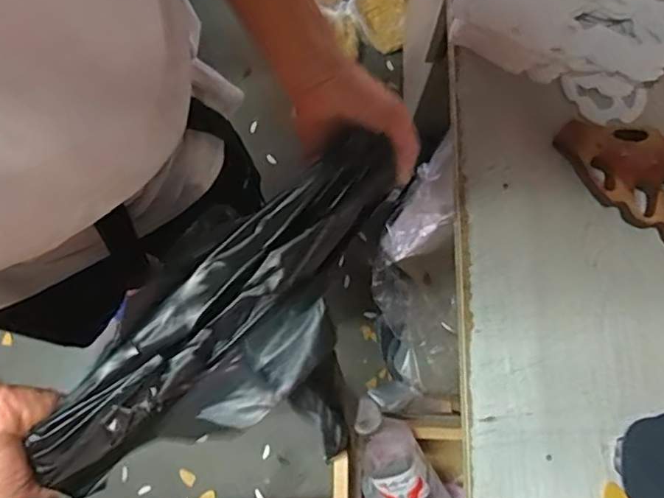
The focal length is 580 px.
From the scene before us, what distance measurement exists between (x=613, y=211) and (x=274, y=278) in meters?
0.406

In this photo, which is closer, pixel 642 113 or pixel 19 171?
pixel 19 171

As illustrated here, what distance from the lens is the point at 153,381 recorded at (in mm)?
452

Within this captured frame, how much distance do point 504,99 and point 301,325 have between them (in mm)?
385

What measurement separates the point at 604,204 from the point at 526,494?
310mm

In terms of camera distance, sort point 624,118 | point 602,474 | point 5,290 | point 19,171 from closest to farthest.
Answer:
1. point 19,171
2. point 5,290
3. point 602,474
4. point 624,118

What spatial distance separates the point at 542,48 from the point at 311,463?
3.218ft

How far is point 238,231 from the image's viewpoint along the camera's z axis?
1.495ft

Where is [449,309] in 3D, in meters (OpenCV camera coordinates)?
(0.202, 0.104, 1.029)

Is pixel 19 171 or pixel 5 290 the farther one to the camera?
pixel 5 290

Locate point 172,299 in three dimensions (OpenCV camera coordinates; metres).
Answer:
(-0.124, 0.038, 0.441)

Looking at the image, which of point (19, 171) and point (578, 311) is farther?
point (578, 311)

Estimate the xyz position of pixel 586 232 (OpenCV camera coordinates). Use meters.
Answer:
(0.275, -0.020, 0.646)

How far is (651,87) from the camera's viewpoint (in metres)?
0.681

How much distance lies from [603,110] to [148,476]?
1.176 metres

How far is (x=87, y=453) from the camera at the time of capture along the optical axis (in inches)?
17.77

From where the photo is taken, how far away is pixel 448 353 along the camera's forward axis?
1.029 metres

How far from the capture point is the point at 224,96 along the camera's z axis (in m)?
0.592

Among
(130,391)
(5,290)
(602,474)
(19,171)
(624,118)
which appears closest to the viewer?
(19,171)

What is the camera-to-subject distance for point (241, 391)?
459 mm

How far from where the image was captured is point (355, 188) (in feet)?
1.533

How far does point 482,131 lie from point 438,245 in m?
0.375

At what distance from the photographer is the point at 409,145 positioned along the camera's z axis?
0.480 meters
